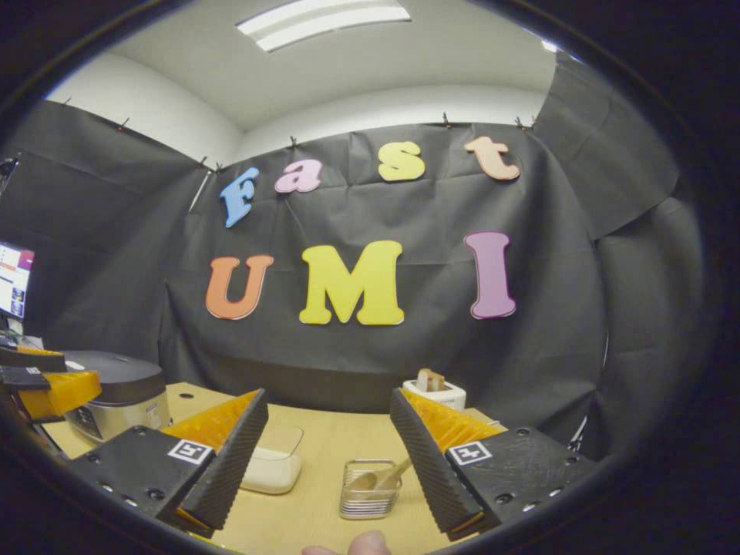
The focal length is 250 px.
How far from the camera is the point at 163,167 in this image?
0.985 metres

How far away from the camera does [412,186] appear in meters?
0.935

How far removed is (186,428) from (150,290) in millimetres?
1296

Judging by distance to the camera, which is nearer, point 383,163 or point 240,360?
point 240,360

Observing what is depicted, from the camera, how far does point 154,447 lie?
43 mm

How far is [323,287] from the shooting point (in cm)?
85.9

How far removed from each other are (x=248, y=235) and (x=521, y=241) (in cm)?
111.9

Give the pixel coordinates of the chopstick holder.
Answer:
(370, 487)

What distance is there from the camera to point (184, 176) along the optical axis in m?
1.169

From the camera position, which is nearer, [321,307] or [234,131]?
[321,307]

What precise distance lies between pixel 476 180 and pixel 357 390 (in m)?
0.967

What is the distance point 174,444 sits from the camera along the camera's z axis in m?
0.050

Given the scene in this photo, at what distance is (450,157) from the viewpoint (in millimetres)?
955

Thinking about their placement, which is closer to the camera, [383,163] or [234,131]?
[383,163]

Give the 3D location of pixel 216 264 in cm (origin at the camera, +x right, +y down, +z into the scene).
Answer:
(-70.6, -8.8, 102.5)

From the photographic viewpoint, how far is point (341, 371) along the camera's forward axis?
0.745 metres

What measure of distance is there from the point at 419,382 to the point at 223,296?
85.7 cm

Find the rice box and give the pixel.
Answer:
(272, 462)

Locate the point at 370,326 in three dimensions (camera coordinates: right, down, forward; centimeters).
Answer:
(0.4, 17.2, 78.4)
